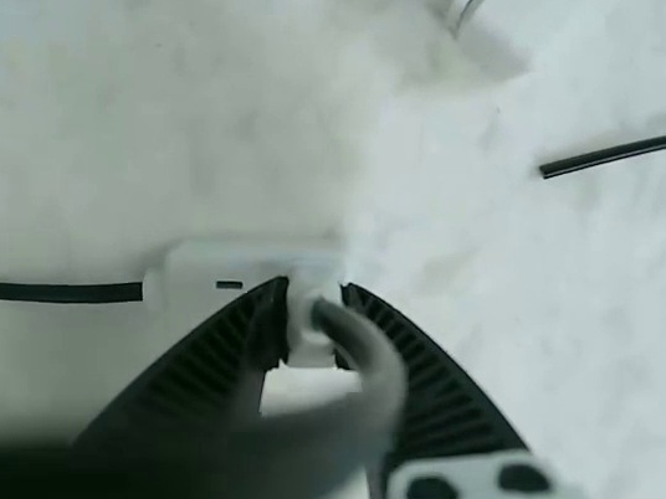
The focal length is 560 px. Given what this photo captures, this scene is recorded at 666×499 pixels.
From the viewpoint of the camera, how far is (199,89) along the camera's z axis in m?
0.132

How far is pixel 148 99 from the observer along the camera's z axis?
133 millimetres

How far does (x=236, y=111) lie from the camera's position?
0.133m

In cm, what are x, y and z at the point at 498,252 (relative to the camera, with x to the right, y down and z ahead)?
(4.1, 0.1, 14.0)

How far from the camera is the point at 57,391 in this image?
155mm

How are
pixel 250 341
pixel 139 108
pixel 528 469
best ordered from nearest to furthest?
pixel 528 469, pixel 250 341, pixel 139 108

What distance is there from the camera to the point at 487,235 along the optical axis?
13.9 cm

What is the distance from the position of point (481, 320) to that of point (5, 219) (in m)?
0.124

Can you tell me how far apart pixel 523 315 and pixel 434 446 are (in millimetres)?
67

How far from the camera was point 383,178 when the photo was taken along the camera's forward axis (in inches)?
5.35

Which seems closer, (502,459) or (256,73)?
(502,459)

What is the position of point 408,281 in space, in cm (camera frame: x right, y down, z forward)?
(1.9, 0.8, 14.2)

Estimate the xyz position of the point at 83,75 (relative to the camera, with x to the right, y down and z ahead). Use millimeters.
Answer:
(-59, -42, 132)

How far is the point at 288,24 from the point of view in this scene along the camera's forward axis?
0.127 m

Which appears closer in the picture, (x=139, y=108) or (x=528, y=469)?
(x=528, y=469)

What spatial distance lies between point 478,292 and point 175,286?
3.03 inches

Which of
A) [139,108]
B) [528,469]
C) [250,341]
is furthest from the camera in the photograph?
[139,108]

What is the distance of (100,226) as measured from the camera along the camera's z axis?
0.467 ft

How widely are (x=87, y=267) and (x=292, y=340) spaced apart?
0.059 m

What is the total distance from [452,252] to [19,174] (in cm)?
11.0

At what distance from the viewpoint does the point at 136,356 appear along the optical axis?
15.1cm

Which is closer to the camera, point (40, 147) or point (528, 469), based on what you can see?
point (528, 469)

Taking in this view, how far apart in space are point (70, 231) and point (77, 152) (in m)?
0.021
